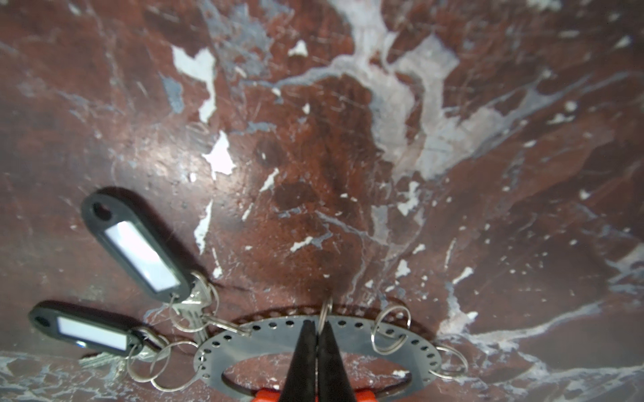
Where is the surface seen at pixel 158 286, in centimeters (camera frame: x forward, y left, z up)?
(9.3, 6.3, -3.2)

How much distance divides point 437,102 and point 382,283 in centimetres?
7.0

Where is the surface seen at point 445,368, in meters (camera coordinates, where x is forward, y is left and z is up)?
(0.135, -0.079, -0.093)

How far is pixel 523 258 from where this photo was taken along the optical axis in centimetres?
9.6

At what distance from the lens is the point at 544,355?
5.18 inches

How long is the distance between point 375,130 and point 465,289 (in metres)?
0.084

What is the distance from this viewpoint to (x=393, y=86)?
0.064m

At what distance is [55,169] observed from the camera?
73 millimetres

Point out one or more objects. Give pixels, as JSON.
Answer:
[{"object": "small wire ring", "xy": [324, 312]}]

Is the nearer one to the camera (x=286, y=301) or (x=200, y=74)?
(x=200, y=74)

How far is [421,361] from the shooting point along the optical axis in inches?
4.96

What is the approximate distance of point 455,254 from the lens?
0.094 m

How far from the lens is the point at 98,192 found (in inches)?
3.03

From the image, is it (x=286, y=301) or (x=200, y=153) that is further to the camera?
(x=286, y=301)

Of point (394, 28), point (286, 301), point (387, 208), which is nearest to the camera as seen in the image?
point (394, 28)

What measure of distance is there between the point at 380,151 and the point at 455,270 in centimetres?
6.4

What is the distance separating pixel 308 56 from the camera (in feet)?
0.198
